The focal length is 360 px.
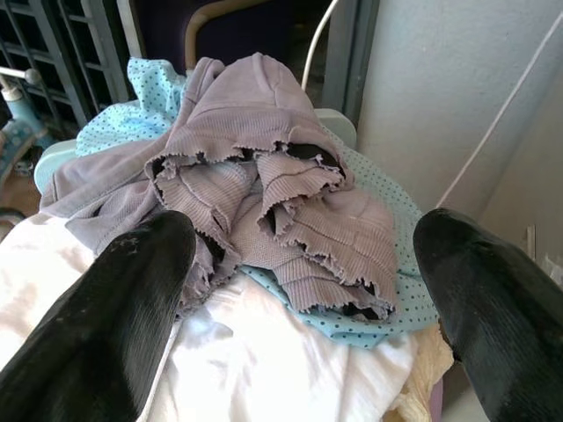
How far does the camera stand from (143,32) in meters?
1.179

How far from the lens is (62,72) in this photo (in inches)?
43.50

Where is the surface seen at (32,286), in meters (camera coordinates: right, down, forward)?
(-0.160, 0.049, 0.227)

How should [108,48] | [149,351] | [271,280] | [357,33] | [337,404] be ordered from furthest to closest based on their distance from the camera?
[108,48] > [357,33] > [271,280] > [337,404] > [149,351]

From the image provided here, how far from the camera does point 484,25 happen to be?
0.664 m

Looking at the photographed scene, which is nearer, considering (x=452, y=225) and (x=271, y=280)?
(x=452, y=225)

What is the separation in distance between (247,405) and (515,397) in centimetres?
15.5

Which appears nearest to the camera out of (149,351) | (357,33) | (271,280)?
(149,351)

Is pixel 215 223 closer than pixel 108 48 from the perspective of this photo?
Yes

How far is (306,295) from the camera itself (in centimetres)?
19.7

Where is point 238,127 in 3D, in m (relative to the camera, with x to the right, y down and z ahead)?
(-0.031, -0.054, 0.240)

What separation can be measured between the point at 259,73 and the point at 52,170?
0.843 feet

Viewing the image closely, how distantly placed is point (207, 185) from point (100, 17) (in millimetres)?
1043

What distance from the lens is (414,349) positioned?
21.6 centimetres

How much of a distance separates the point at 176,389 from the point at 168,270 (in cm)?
15.2

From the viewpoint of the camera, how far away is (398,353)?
209mm

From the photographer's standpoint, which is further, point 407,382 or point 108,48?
point 108,48

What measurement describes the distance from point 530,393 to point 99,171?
0.272 metres

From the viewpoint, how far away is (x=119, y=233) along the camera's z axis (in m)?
0.215

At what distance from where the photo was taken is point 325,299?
0.194 metres

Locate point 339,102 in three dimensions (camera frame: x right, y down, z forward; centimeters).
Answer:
(11.9, -23.9, 80.6)

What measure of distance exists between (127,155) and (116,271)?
0.235m

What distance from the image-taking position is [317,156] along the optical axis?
0.235 m
